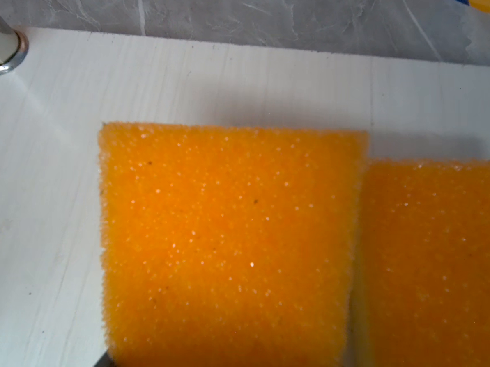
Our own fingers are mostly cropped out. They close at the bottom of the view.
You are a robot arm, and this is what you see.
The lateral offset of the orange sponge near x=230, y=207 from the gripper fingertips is 1 millimetre right.
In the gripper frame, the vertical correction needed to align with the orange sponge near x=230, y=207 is 58 millimetres up.
